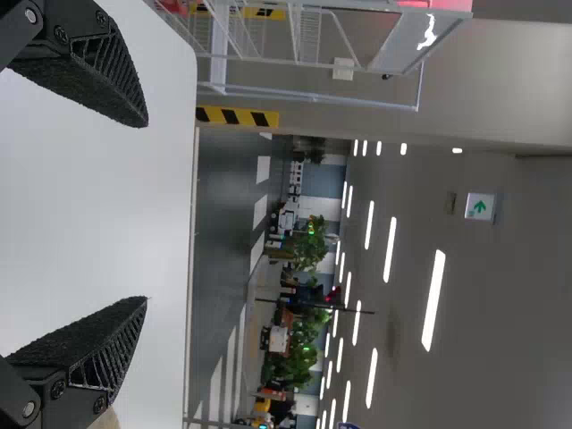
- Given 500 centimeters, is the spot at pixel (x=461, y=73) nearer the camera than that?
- yes
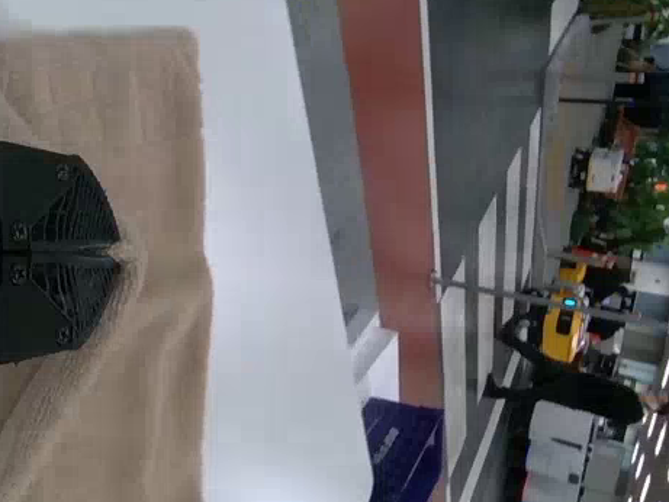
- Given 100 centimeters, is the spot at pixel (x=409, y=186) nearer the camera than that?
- no
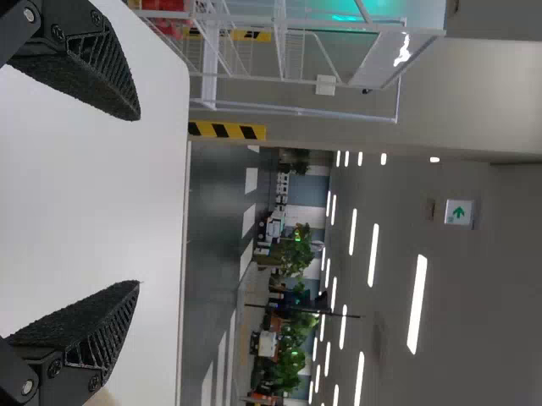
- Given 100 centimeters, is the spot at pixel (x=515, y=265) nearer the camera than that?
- no
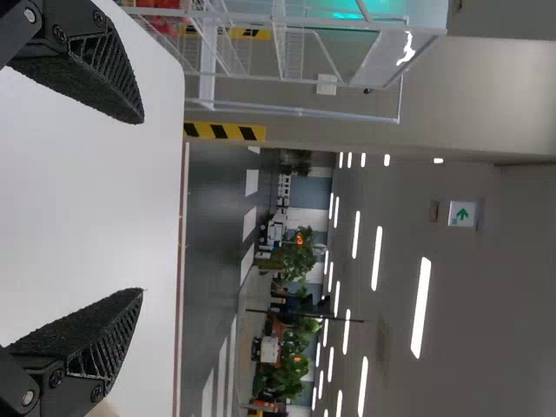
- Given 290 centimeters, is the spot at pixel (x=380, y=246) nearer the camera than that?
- no
